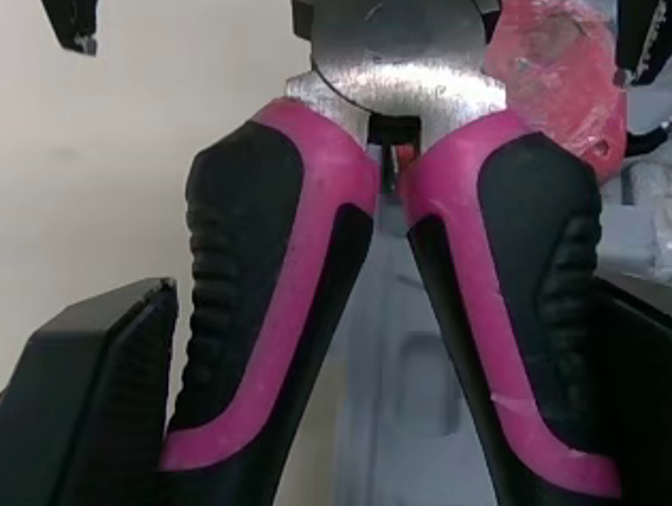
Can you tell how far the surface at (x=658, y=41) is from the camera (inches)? Around 4.4 inches.
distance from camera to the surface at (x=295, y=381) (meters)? 0.085 meters, roughly.
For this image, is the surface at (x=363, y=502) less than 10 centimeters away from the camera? No.
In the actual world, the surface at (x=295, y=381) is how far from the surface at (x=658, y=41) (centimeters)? The distance is about 6.7 centimeters.
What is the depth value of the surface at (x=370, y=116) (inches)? Roughly 4.1 inches from the viewpoint.
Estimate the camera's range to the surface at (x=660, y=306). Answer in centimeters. Roughly 8.1 centimeters.
